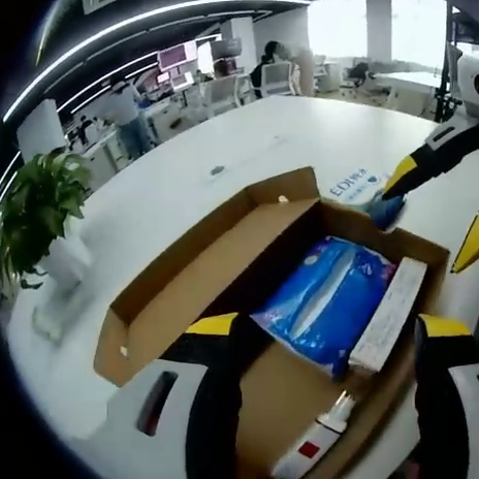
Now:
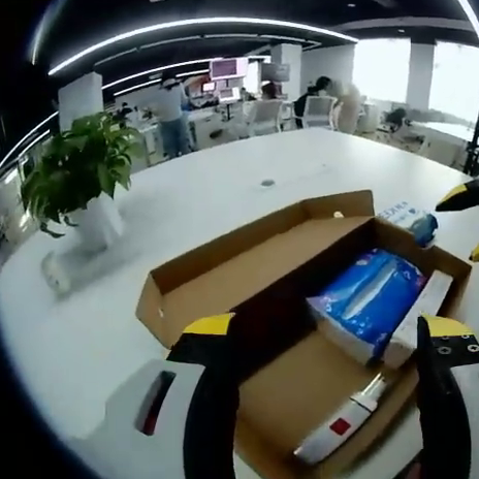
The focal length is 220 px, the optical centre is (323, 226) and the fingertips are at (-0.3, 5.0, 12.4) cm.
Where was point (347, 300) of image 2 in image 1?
[294, 315]
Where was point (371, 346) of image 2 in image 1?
[328, 366]
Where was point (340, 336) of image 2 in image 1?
[294, 354]
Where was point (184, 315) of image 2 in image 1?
[146, 346]
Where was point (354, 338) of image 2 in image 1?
[307, 360]
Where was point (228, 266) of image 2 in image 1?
[180, 279]
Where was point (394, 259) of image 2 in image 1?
[352, 248]
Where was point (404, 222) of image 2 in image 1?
[361, 196]
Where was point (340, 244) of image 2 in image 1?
[284, 237]
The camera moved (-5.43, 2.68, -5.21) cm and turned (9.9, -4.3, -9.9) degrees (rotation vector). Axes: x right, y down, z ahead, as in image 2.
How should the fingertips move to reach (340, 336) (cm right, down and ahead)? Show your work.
In image 1: (294, 354)
Lens distortion: too large to triangulate
Estimated depth ≈ 21.4 cm
Right of the camera ≈ 1.8 cm
Down from the camera ≈ 11.7 cm
From the fingertips = (right, down, depth) - fingertips = (1.8, 11.7, 21.4) - (-0.3, 5.0, 12.4) = (2.1, 6.7, 9.0) cm
Between the fingers? no
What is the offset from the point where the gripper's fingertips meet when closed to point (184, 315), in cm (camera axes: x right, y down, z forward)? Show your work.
In image 1: (146, 346)
Lens distortion: too large to triangulate
Estimated depth ≈ 17.8 cm
Right of the camera ≈ -14.2 cm
Down from the camera ≈ 9.1 cm
From the fingertips = (right, down, depth) - fingertips = (-14.2, 9.1, 17.8) - (-0.3, 5.0, 12.4) = (-13.9, 4.1, 5.4) cm
Between the fingers? no
